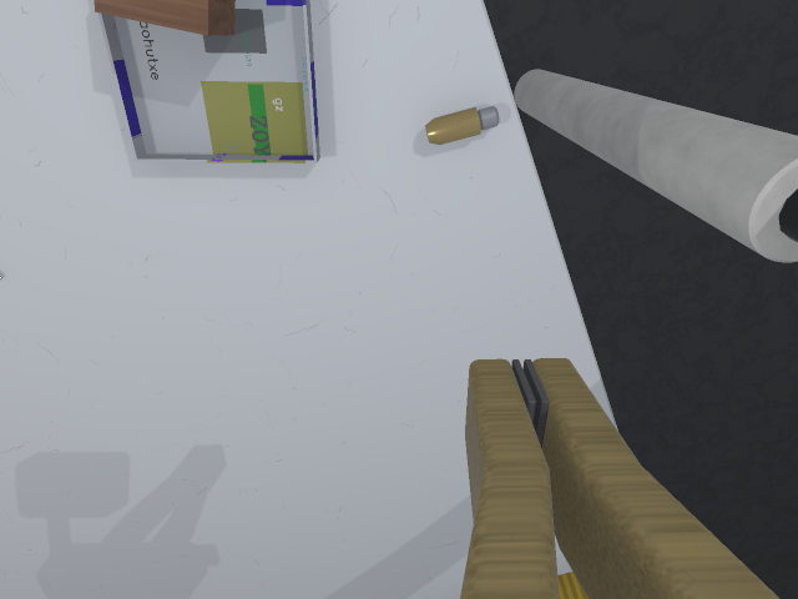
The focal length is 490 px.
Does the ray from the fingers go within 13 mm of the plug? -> Nope
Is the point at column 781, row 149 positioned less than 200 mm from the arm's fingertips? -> Nope
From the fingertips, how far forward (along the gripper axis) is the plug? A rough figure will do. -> About 262 mm
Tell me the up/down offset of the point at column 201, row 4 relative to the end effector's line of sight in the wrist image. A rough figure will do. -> Up: 94 mm
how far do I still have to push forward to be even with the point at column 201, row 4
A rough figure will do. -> About 221 mm
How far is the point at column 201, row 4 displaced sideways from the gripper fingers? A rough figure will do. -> Left: 132 mm
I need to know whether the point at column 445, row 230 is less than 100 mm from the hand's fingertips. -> Nope
